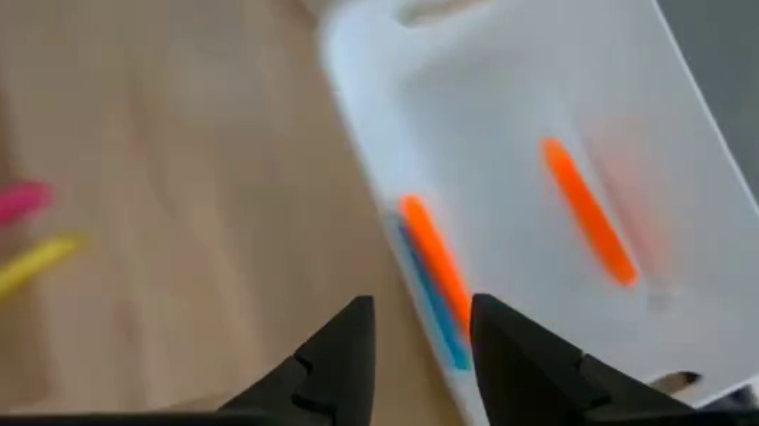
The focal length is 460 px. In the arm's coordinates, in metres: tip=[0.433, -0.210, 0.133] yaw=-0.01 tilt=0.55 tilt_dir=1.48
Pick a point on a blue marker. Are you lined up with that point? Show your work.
Blue marker: at (435, 304)
Where the gripper would land: (390, 320)
Gap right in the image ≈ 0.023 m
Gap up in the image ≈ 0.007 m
Image right, in the arm's axes = (cos(yaw), sin(yaw)) = (cos(-0.01), sin(-0.01)) = (1.000, -0.010)
Image up, in the arm's axes = (-sin(yaw), cos(yaw)) = (0.010, 1.000)
Move = gap right × image right + gap up × image up = 0.023 × (1.000, -0.010) + 0.007 × (0.010, 1.000) = (0.023, 0.007) m
New position = tip + move = (0.433, -0.210) + (0.023, 0.007) = (0.456, -0.203) m
Length of the move = √(0.023² + 0.007²) = 0.024 m
Lined up (within 0.02 m)? 0.024 ≥ 0.02, so no
